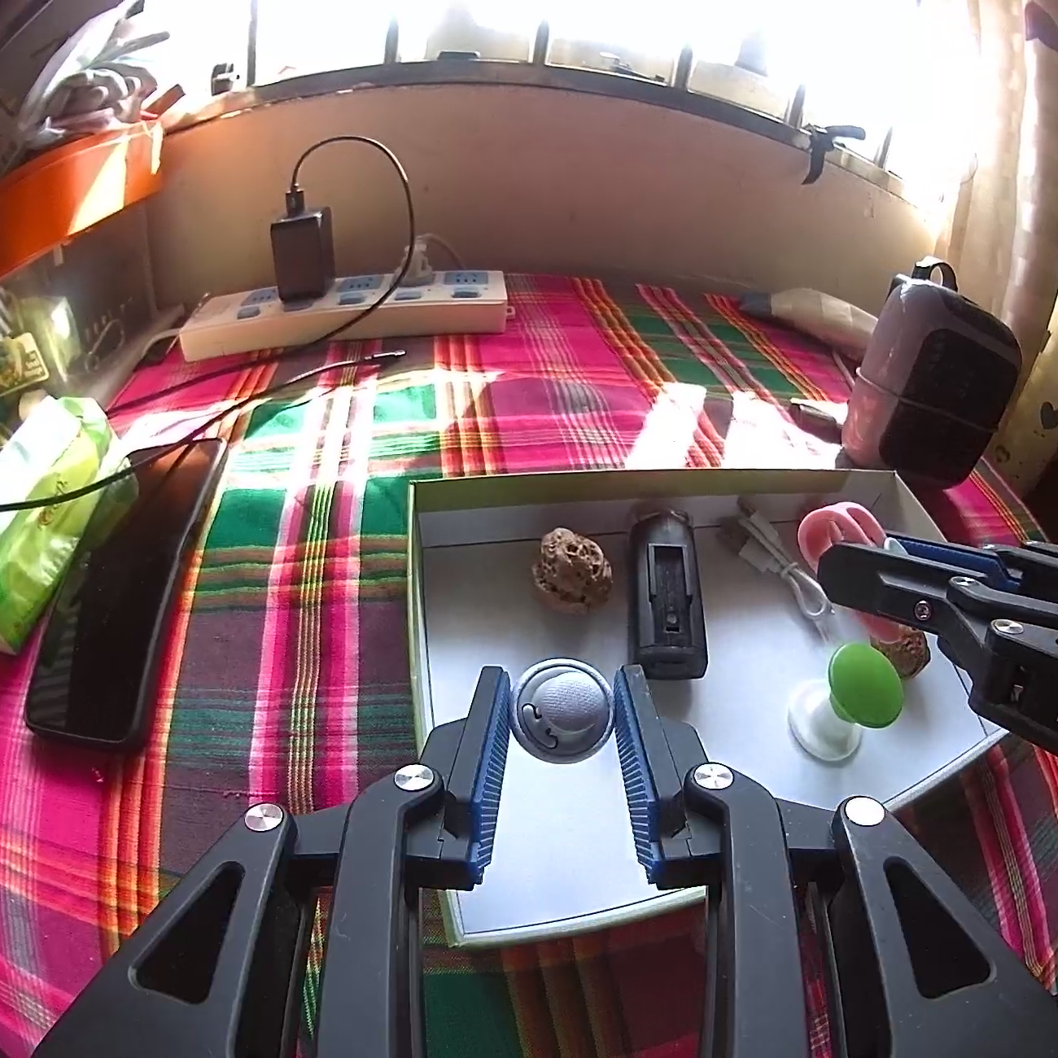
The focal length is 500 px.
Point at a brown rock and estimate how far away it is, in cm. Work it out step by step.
Position in the image: (571, 570)
Edges: (533, 560), (612, 585)
Apparent size = √((612 − 533)² + (585 − 560)²) = 83 px
Actual size ≈ 2.8 cm
Depth = focal length × actual size / apparent size = 500 × 2.8 / 83 = 16.9 cm
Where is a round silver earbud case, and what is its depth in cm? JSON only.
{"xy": [561, 709], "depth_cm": 9.8}
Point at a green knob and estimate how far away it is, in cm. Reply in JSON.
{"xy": [863, 684], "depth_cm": 14.2}
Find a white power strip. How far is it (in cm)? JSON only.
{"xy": [349, 314], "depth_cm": 29.6}
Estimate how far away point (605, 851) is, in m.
0.130
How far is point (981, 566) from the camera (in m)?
0.108
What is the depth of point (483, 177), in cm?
37.1
